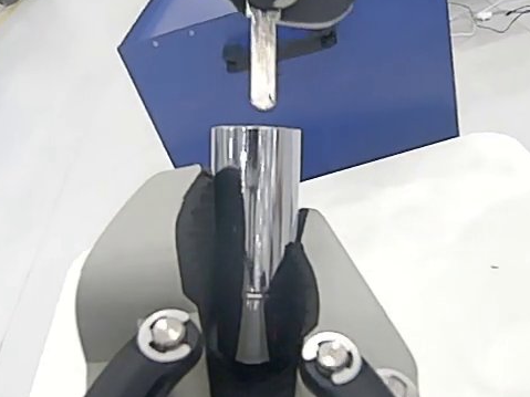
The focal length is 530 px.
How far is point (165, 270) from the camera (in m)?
0.094
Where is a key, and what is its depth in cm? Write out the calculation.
Location: (265, 19)
Endpoints: (264, 10), (264, 110)
Size in the image = 110 − 10 = 100 px
True size ≈ 2.8 cm
Depth = focal length × true size / size in the image = 530 × 2.8 / 100 = 14.8 cm
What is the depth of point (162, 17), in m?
0.753
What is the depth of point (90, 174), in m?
2.279
